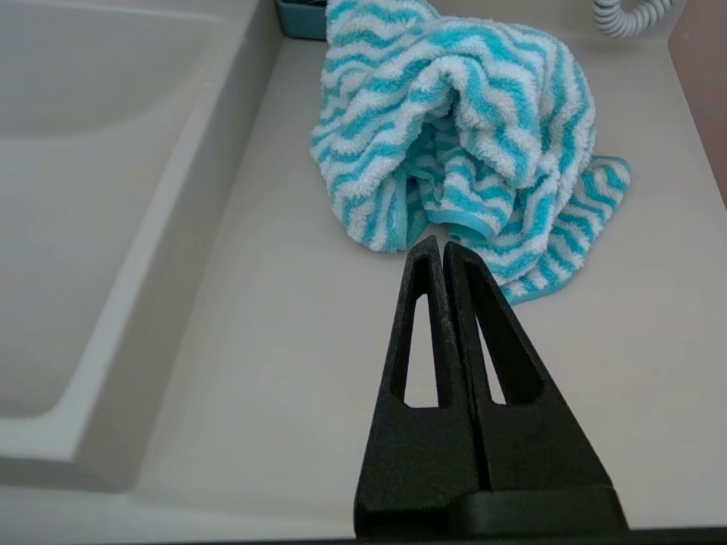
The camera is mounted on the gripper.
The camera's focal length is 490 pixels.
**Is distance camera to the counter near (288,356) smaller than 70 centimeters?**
Yes

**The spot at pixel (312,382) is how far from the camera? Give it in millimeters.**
295 millimeters

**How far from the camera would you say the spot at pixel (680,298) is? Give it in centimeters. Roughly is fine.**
31 centimeters

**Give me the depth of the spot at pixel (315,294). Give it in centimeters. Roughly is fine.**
33 centimeters

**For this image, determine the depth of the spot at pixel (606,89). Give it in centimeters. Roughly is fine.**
41 centimeters

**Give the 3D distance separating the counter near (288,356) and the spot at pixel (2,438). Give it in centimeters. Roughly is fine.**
14 centimeters

